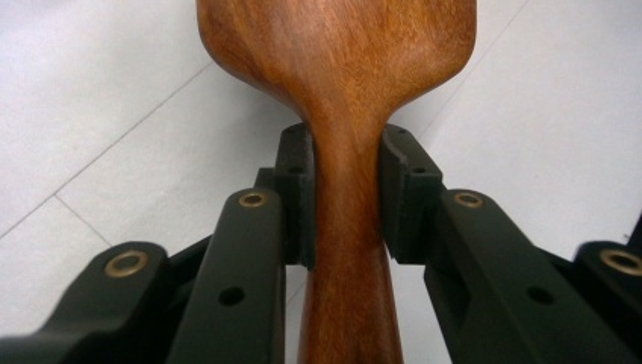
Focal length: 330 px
I'm trying to tell which is farther from the camera, the hairbrush located at 344,91 or the spot at pixel 84,53. Use a full sentence.
Of the hairbrush located at 344,91 and the spot at pixel 84,53, the one with the larger depth is the spot at pixel 84,53.
Camera-to-spot at pixel 99,213 range? No need to be exact. Use a full sentence.
The camera is separated from the spot at pixel 99,213 by 5 inches.
What distance is the spot at pixel 188,202 from the camera at? No need to be exact. Use a full sentence.
Measured from the camera, the spot at pixel 188,202 is 5 inches away.
